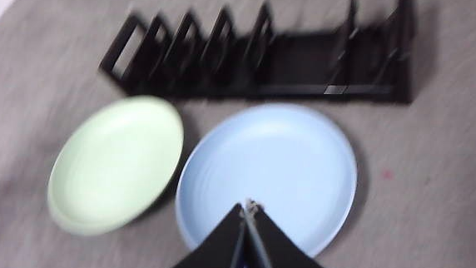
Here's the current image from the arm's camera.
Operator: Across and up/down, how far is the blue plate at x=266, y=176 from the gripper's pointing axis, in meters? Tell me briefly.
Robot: Shift 0.02 m to the right and 0.12 m down.
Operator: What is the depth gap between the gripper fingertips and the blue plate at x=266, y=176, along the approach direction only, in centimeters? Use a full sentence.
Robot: Counting only the direction the gripper points, the blue plate at x=266, y=176 is ahead of the jaw tips by 27 cm.
